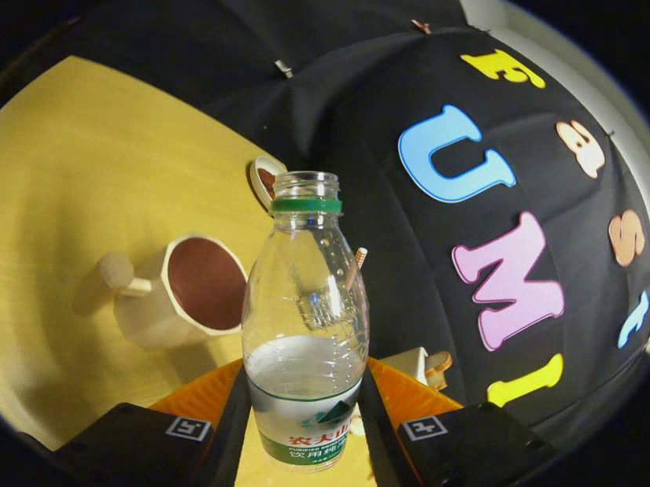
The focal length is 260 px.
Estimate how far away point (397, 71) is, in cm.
65.7
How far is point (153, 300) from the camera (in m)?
0.149
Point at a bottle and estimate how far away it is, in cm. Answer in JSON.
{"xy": [306, 303], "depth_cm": 9.9}
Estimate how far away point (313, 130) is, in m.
0.809
